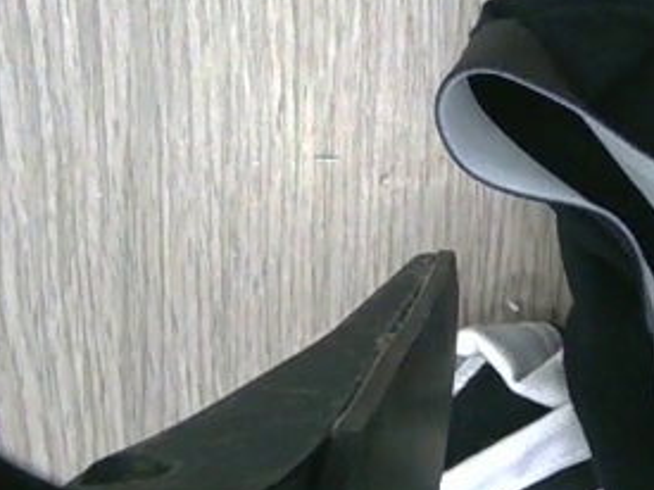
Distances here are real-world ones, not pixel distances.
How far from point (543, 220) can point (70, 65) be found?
0.091m

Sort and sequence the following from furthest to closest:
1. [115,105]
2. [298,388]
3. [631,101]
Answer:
[115,105] → [631,101] → [298,388]

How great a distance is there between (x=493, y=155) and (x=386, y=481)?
0.289 ft

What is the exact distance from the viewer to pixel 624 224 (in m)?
0.168

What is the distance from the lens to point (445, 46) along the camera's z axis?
17.9 cm

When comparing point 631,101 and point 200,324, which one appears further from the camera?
point 200,324

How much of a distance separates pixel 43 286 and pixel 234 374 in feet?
0.134

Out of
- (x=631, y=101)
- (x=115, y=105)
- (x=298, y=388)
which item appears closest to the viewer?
(x=298, y=388)

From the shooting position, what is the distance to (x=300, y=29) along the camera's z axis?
0.186m

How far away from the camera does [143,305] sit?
217 millimetres

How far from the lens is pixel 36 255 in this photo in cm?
21.9

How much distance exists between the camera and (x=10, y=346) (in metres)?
0.230

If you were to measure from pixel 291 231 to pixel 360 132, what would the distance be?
0.081 feet

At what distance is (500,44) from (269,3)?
0.044m

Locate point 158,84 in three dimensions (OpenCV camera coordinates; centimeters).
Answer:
(-2.9, -3.0, 19.8)

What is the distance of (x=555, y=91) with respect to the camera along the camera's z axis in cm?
16.1

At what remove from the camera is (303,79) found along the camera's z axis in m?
0.189

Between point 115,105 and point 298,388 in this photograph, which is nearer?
point 298,388

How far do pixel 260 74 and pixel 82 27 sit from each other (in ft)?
0.110

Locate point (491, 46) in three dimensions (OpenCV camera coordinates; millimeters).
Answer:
(27, -32, 164)

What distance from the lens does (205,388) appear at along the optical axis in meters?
0.221

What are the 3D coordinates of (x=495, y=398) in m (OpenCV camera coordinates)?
(0.030, 0.027, 0.181)
